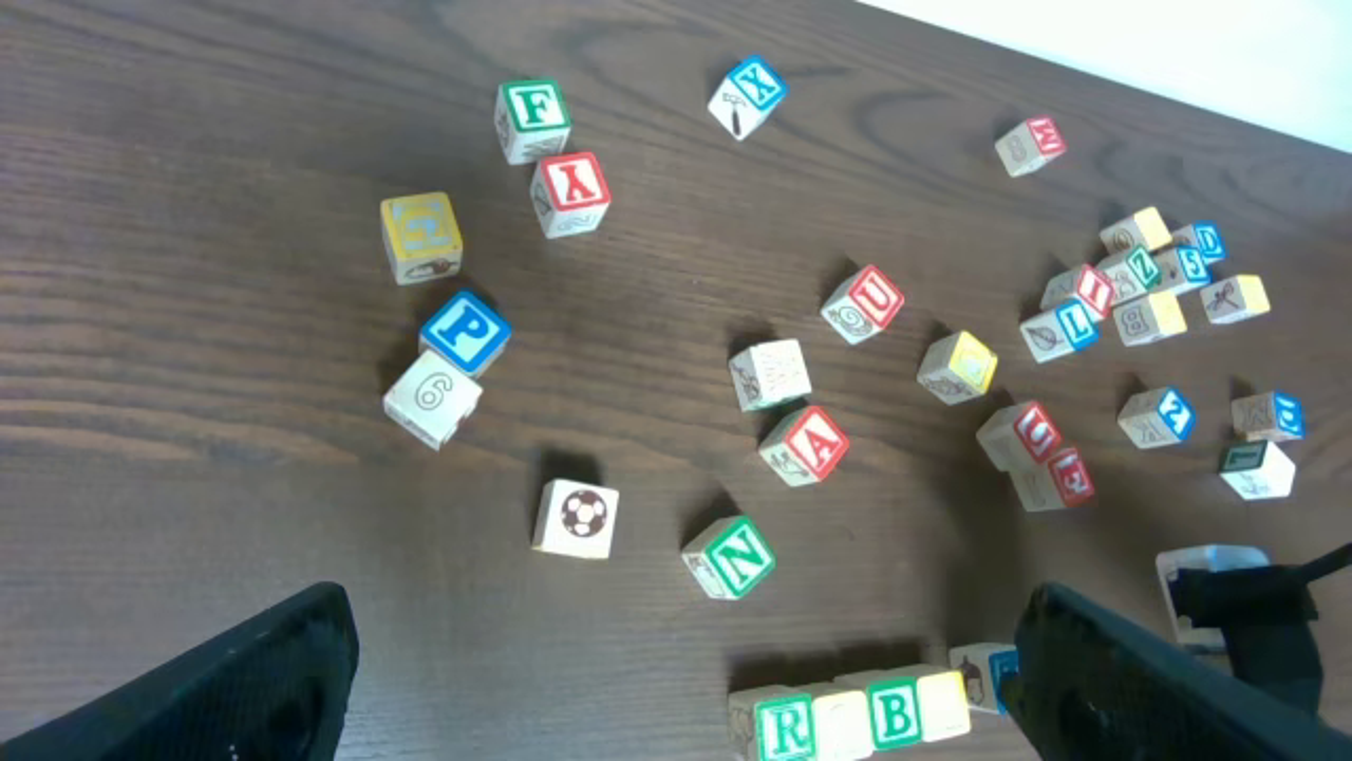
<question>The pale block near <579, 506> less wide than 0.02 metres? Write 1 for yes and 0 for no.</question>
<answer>0</answer>
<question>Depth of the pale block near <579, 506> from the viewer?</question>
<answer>~0.305 metres</answer>
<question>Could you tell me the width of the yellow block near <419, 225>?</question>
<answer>~0.029 metres</answer>
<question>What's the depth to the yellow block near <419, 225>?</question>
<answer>~0.311 metres</answer>
